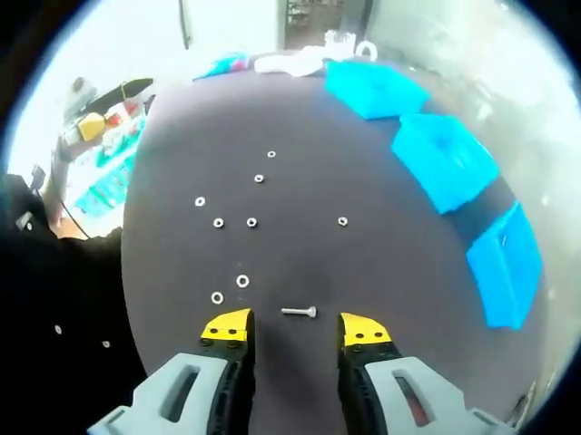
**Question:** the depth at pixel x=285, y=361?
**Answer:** about 116 millimetres

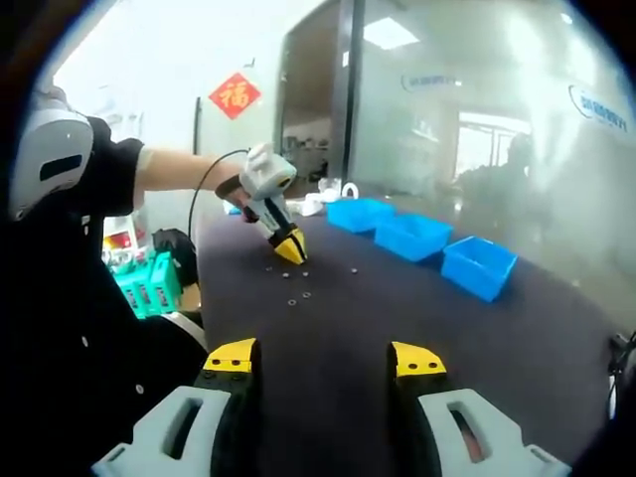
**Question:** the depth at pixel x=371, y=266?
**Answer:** about 344 millimetres

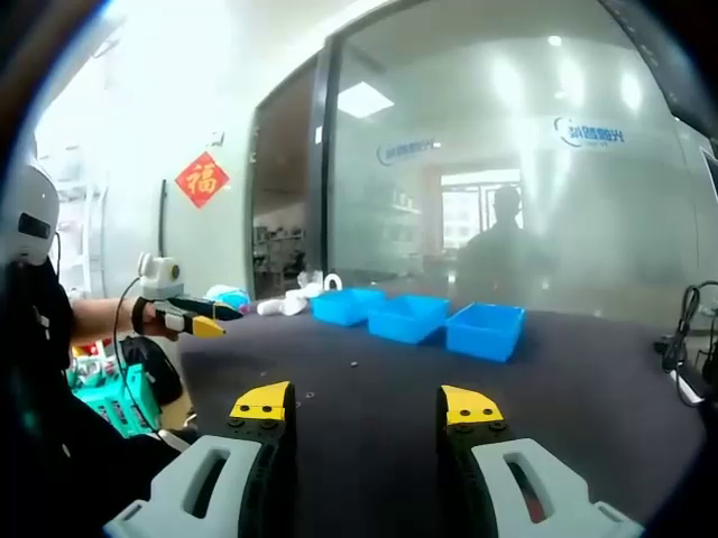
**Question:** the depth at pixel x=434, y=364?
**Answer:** about 317 millimetres

